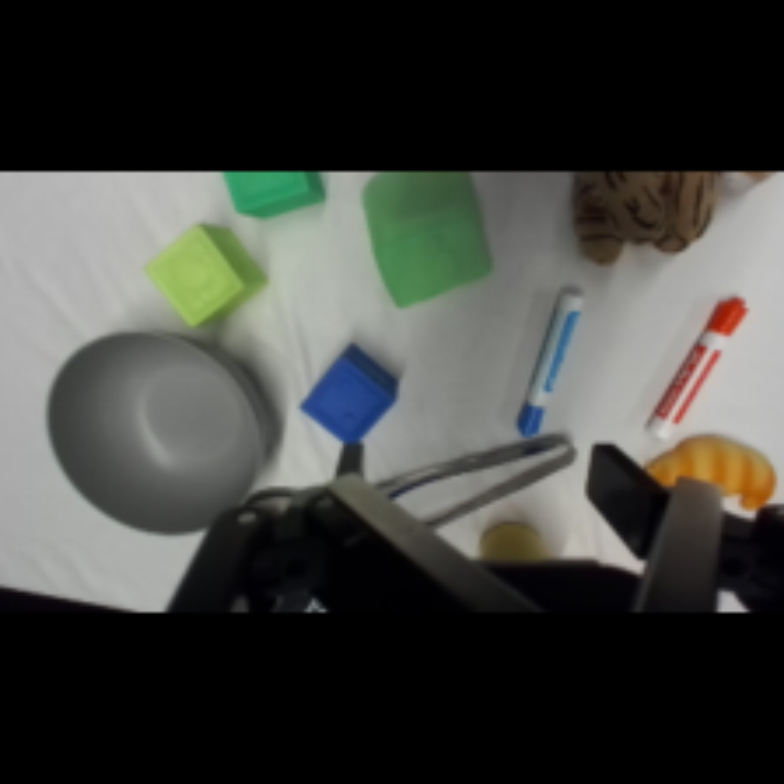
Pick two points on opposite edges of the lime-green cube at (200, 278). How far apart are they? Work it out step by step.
Actual size ≈ 7.3 cm
Edges: (169, 303), (243, 245)
Apparent size = √((243 - 169)² + (303 - 245)²) = 94 px
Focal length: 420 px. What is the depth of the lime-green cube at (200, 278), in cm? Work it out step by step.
Distance = focal length × actual size / apparent size = 420 × 7.3 / 94 = 32.6 cm
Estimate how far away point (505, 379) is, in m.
0.36
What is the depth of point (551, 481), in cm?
38.5
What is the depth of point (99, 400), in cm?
36.4
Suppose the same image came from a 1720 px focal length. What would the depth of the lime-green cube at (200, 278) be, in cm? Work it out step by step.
Distance = focal length × actual size / apparent size = 1720 × 7.3 / 94 = 133.6 cm
